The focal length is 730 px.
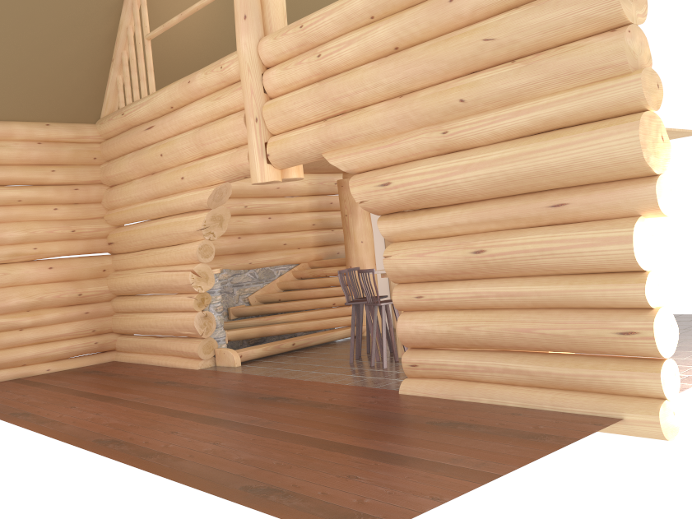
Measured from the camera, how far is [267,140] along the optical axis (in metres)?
9.58

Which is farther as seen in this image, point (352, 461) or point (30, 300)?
point (30, 300)

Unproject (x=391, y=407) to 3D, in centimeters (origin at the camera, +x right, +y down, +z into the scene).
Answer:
(45, 147, 725)

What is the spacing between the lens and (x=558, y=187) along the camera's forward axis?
6.43 meters

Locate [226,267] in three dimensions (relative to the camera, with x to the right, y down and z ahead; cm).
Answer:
(-214, 15, 1318)

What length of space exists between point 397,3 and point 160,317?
6.88 metres

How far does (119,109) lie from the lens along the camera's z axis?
12935mm

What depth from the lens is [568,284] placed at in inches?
248

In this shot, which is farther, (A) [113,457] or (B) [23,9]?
(B) [23,9]

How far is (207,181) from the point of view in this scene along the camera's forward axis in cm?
1081

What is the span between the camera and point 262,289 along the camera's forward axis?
13699 millimetres

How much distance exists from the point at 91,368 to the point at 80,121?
449 cm

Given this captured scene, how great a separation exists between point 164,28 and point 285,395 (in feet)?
21.5

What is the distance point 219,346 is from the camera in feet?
38.1

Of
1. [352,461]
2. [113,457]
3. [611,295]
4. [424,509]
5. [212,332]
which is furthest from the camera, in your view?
[212,332]

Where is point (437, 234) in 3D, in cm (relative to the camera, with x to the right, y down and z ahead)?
(95, -26, 754)

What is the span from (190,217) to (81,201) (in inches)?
121

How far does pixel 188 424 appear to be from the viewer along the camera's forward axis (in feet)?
24.7

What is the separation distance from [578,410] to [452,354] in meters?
1.55

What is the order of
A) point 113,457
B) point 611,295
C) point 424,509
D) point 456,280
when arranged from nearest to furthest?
point 424,509
point 611,295
point 113,457
point 456,280

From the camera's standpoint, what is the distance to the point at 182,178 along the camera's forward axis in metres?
11.3

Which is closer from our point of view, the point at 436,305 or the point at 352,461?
the point at 352,461

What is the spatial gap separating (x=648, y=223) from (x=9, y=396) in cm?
898
